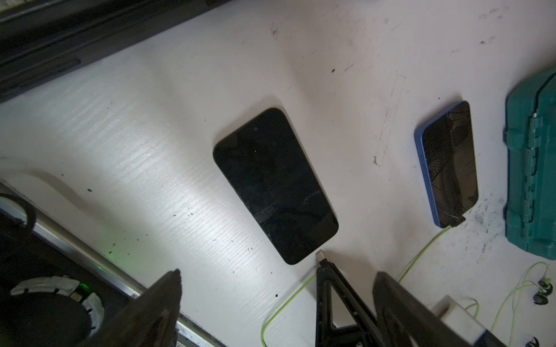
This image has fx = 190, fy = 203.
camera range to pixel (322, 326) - 18.7cm
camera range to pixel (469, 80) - 22.5cm
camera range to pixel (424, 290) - 29.6cm
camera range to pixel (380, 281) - 8.9cm
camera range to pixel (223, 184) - 17.8cm
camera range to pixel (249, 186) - 17.6cm
